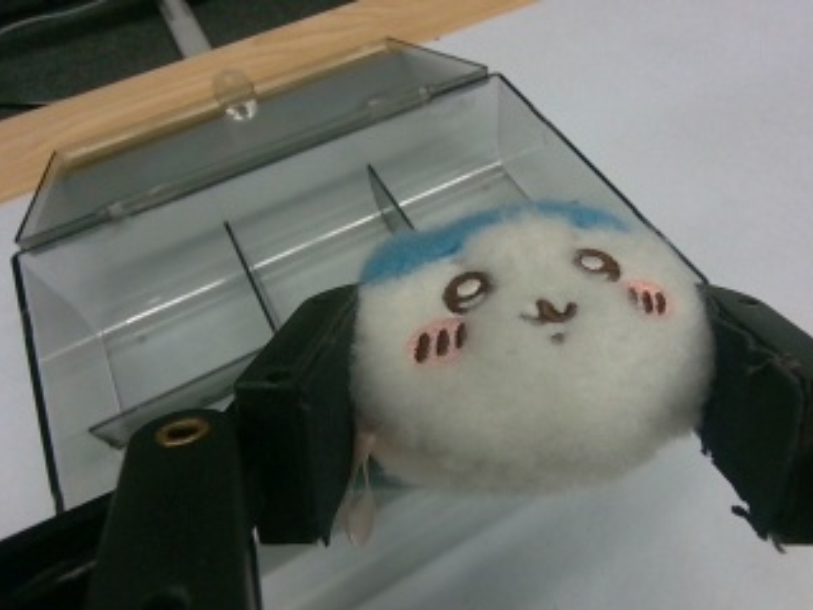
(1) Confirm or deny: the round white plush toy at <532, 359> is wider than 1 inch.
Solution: yes
